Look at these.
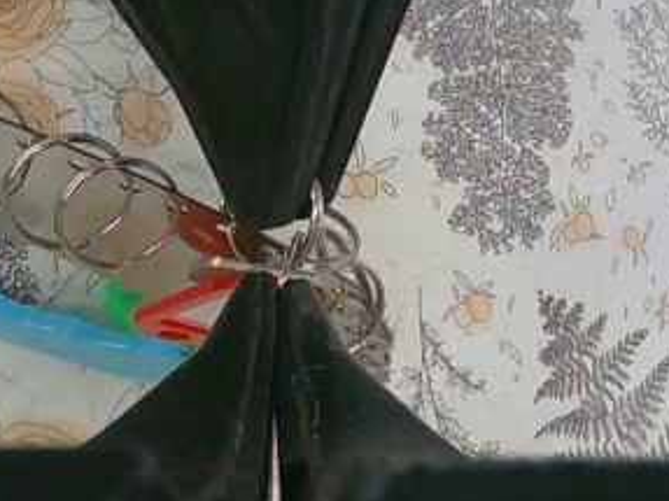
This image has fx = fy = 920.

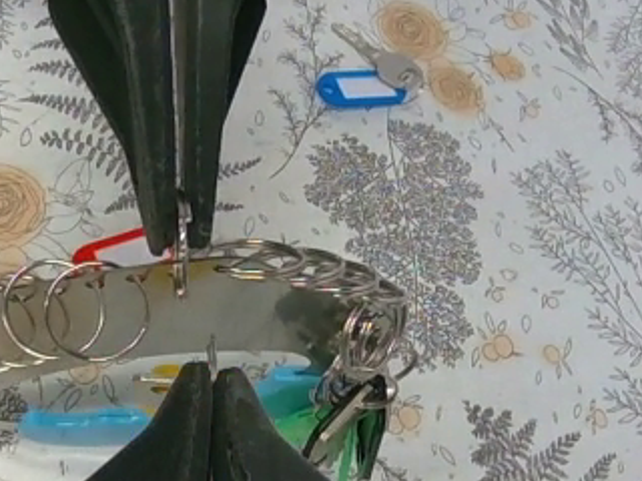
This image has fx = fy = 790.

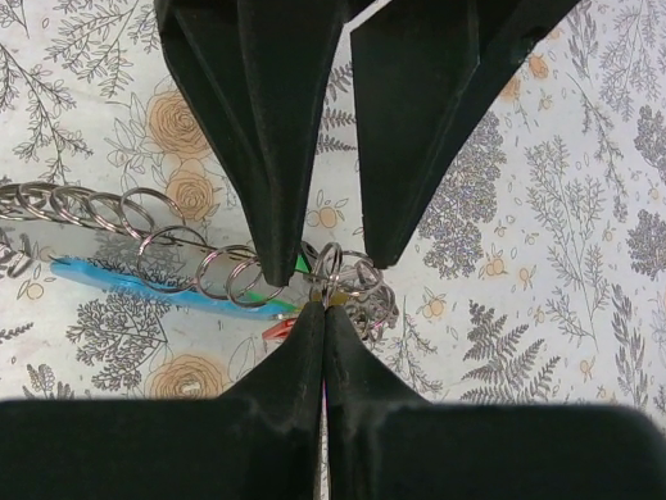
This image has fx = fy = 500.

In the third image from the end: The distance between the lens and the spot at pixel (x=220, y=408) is 91 mm.
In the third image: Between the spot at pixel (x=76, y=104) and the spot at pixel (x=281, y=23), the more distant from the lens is the spot at pixel (x=76, y=104).
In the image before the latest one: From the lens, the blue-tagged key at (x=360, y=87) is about 399 mm away.
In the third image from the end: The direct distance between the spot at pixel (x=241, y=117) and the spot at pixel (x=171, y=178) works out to 140 mm.
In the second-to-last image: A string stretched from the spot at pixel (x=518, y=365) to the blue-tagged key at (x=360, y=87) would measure 153 mm.
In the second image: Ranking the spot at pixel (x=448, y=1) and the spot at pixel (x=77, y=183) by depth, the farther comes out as the spot at pixel (x=448, y=1).
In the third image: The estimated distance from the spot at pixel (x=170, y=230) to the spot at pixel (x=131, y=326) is 53 mm.
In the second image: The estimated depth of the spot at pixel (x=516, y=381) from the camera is 354 mm.
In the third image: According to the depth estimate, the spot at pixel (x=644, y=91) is 438 mm from the camera.
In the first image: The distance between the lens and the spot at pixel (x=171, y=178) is 282 mm.
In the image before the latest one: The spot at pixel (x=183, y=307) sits 164 mm from the camera.
